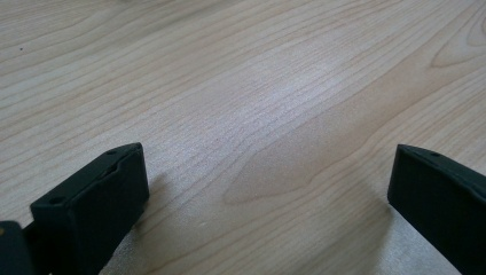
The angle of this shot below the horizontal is 64 degrees.
